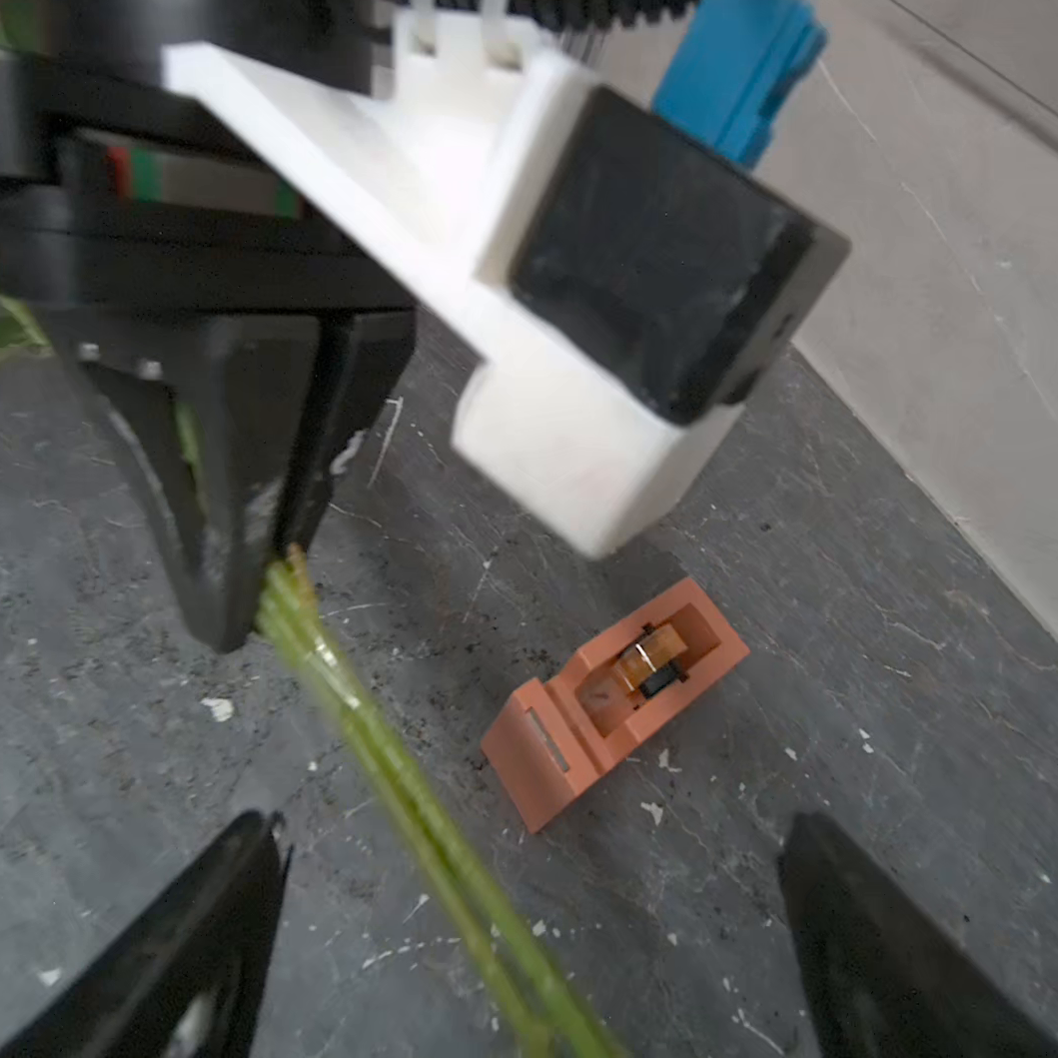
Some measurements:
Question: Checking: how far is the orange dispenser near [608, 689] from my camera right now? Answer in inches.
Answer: Maybe 11.6 inches.

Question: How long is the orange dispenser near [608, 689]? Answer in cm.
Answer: Roughly 12.2 centimeters.

